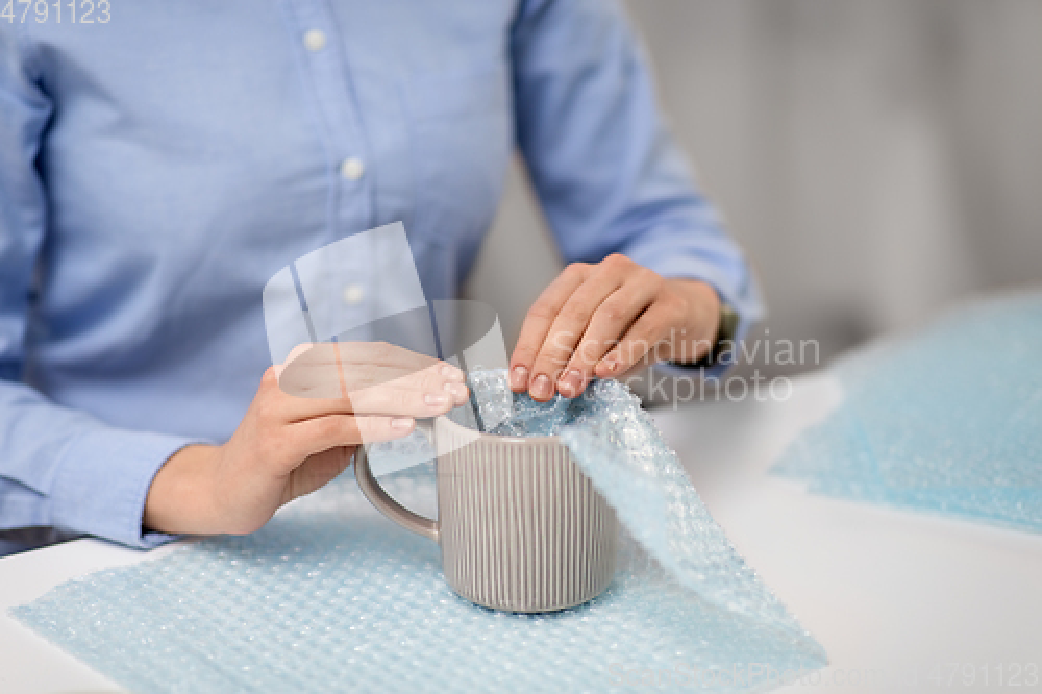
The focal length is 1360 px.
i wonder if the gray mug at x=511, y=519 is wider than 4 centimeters yep
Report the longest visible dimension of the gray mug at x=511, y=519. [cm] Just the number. 13.0
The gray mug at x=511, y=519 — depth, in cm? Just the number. 61.4
